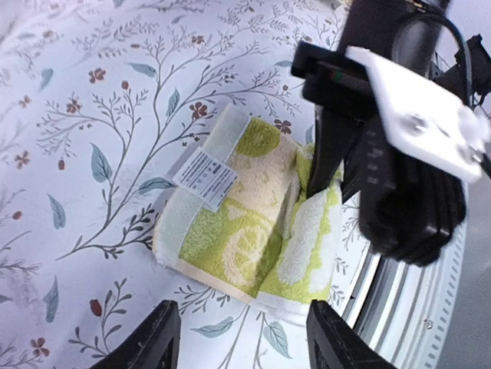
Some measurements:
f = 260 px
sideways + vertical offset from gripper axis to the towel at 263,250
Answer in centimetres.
1.2cm right and 2.3cm down

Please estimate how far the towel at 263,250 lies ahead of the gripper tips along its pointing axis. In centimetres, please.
6.6cm

